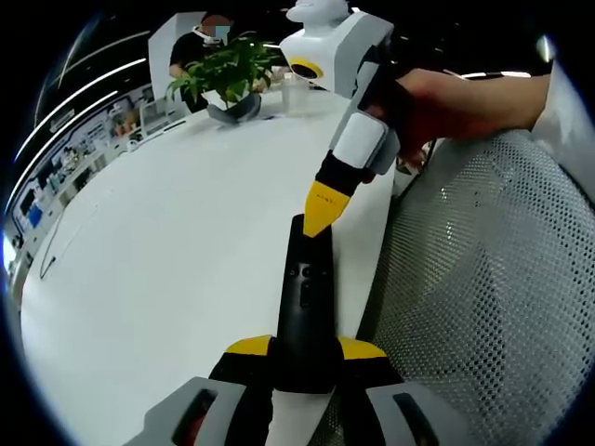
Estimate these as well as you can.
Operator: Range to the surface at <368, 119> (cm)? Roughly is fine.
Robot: 9 centimeters
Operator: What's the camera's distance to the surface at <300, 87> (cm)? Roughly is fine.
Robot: 43 centimeters
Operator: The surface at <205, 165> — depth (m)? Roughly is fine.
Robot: 0.30 meters
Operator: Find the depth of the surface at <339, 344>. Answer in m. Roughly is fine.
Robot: 0.09 meters
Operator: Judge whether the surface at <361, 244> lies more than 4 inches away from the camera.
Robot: yes
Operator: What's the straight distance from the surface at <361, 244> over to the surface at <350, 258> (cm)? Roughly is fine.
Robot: 2 centimeters
